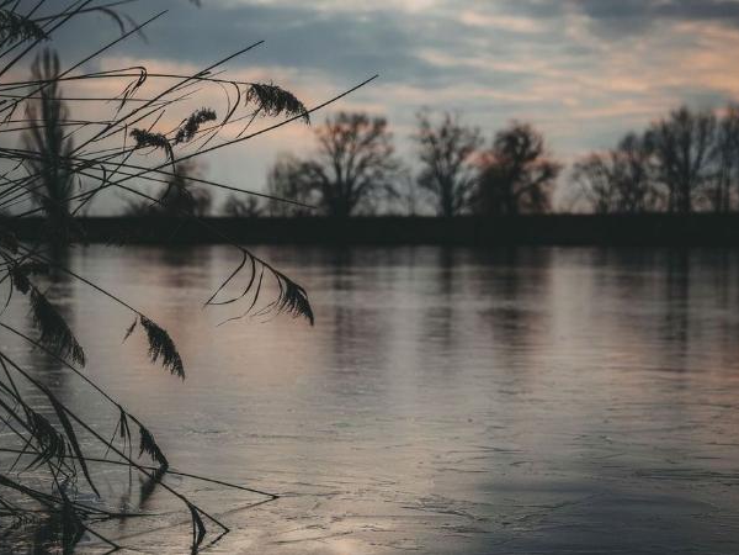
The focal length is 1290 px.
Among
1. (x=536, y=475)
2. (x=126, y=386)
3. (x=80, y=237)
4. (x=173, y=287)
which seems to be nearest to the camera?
(x=80, y=237)

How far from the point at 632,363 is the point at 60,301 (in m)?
12.2

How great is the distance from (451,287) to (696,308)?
769 cm

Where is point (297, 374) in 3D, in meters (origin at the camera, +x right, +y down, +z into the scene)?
(-0.62, 0.84, 11.18)

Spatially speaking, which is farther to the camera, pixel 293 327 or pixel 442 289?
pixel 442 289

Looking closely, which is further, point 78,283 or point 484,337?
point 78,283

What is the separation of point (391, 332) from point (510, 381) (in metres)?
5.07

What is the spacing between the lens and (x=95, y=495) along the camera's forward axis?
6.01 meters

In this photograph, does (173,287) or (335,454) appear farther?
(173,287)

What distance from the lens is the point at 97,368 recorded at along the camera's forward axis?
11.5m

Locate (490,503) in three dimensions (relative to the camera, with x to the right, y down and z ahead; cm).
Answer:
(56, 103, 591)

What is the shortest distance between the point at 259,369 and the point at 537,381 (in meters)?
2.50

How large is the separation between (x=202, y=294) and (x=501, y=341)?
413 inches

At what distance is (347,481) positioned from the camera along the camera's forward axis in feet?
21.0

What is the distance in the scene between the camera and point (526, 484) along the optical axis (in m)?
6.37

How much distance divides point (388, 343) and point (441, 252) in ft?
173

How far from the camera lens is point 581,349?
13.6 m

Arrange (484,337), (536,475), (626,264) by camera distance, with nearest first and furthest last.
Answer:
(536,475) → (484,337) → (626,264)

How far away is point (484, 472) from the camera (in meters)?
6.65

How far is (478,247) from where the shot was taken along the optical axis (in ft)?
260

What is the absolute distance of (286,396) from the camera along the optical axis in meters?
9.69

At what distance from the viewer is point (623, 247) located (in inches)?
3050

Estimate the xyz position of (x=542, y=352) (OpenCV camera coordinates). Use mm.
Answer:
(1780, 767, 13279)
